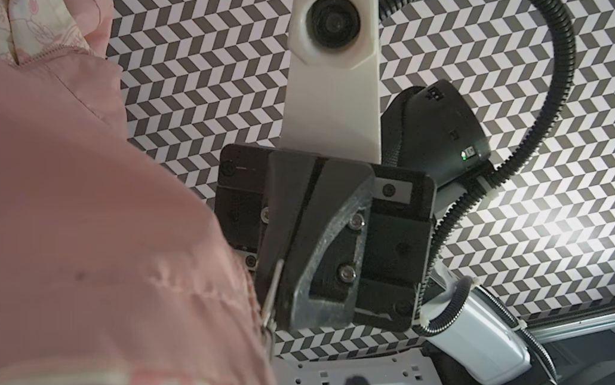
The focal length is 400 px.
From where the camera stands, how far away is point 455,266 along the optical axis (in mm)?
765

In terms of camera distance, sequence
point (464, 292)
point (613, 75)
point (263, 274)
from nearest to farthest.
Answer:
point (263, 274), point (464, 292), point (613, 75)

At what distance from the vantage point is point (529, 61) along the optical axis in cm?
65.9

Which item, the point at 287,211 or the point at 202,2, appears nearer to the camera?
the point at 287,211

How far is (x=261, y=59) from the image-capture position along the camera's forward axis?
0.605 metres

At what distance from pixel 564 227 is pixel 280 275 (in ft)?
2.446

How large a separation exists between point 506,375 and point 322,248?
1.167 feet

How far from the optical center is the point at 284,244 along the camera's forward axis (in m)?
0.154

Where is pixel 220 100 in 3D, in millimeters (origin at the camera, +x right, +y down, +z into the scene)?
(-138, -136, 619)

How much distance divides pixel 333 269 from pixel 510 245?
0.672m

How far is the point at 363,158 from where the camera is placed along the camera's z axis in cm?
18.8

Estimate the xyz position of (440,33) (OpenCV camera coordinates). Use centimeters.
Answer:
(19.7, -22.7, 62.8)

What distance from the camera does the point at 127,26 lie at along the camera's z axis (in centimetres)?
56.4

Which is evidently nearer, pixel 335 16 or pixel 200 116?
pixel 335 16

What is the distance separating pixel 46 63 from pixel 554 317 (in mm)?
883

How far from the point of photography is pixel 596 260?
0.773 m

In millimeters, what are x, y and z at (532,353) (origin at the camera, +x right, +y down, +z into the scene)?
(211, 142, 430)

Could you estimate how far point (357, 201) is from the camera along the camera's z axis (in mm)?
171

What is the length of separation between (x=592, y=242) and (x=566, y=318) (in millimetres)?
136

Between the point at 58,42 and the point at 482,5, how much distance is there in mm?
581

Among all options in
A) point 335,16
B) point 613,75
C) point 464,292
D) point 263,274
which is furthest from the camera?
point 613,75

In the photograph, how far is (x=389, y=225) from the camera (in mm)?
198

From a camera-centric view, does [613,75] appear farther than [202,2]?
Yes
